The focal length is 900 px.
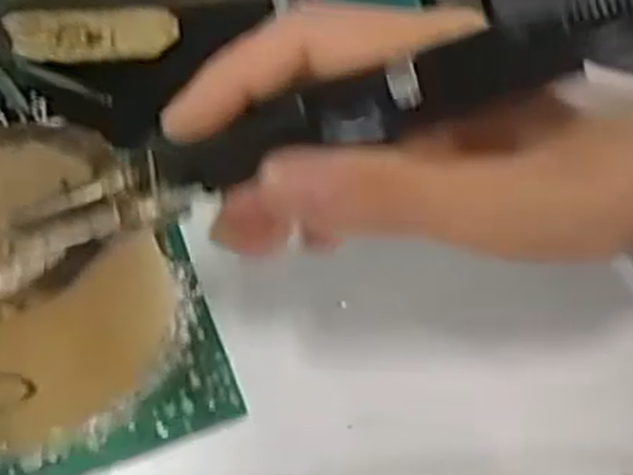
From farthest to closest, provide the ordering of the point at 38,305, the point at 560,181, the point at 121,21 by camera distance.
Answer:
the point at 121,21 > the point at 38,305 > the point at 560,181

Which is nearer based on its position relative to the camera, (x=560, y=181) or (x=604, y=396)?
(x=560, y=181)

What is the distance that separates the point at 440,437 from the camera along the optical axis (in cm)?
27.5

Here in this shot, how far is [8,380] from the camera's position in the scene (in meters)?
0.280

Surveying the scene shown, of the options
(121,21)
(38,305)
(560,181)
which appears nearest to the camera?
(560,181)

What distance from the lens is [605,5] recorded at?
0.677 feet

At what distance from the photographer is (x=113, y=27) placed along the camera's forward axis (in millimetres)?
368

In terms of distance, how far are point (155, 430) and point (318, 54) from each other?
0.136 m

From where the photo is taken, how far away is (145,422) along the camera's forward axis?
0.981ft

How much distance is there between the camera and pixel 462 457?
269mm

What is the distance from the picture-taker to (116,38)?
371 millimetres

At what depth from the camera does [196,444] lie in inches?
11.41

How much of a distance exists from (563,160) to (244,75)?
3.39 inches

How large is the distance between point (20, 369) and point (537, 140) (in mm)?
164

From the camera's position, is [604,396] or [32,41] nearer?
[604,396]

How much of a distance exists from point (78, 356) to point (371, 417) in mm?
91

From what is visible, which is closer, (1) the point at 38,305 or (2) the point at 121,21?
(1) the point at 38,305

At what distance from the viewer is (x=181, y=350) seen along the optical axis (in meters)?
0.322

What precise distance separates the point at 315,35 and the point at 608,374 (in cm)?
14.3

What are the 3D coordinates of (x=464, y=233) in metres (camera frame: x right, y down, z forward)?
(0.039, -0.001, 0.232)

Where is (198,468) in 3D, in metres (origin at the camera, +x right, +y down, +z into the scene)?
(-0.035, 0.071, 0.281)

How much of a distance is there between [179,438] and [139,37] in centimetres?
16.5

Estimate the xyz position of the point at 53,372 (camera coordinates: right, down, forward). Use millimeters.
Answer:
(-77, 41, 283)
